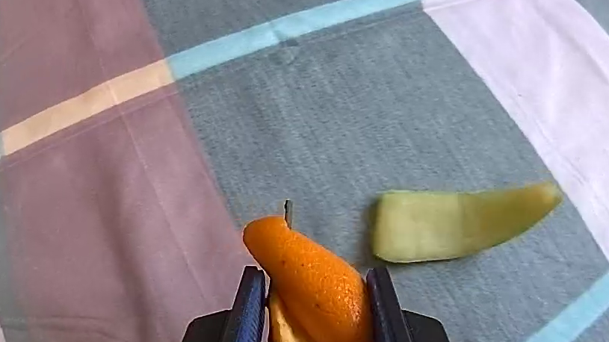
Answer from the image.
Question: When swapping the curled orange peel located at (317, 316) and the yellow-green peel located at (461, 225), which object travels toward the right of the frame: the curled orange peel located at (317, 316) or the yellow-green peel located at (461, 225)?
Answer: the curled orange peel

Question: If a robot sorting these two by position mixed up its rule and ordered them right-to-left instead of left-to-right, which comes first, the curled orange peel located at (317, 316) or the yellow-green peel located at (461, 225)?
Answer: the yellow-green peel

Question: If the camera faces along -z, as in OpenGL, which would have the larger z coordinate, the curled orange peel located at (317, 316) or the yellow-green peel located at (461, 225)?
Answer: the curled orange peel

